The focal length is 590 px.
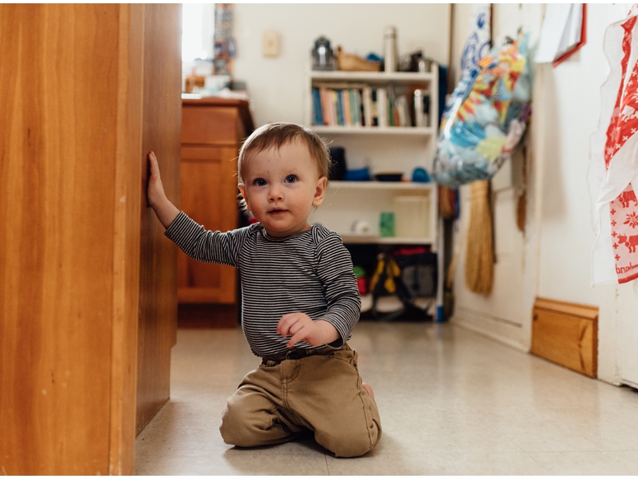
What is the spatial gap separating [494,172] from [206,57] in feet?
6.16

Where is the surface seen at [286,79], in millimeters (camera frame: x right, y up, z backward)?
(-181, 905, -3323)

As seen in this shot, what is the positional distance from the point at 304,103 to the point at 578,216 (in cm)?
188

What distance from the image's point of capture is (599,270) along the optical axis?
132 centimetres

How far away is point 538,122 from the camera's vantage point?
2.02m

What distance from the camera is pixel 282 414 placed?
38.7 inches

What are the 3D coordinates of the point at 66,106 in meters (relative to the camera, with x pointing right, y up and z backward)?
(-0.31, 0.16, -0.72)

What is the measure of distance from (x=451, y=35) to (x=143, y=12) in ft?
9.41

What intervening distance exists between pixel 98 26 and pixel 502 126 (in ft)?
5.44

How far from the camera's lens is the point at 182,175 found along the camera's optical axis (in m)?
2.41

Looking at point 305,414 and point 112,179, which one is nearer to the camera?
point 112,179

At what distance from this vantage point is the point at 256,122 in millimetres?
3301

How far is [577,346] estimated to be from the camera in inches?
64.8

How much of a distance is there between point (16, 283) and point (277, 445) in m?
0.48

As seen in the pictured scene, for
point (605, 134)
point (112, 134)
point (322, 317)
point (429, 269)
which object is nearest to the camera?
point (112, 134)

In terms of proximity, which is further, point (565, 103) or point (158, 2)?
point (565, 103)

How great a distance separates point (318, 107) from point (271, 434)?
2.36 meters

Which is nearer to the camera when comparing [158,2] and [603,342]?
[158,2]

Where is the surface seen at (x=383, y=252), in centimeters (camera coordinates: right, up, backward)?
(34, -7, -307)

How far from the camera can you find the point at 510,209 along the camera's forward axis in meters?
2.30

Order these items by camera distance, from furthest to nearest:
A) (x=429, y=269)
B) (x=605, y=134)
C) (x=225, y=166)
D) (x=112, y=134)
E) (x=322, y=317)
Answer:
(x=429, y=269)
(x=225, y=166)
(x=605, y=134)
(x=322, y=317)
(x=112, y=134)

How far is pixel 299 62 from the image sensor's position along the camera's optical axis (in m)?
3.33

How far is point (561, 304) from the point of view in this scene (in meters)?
1.81
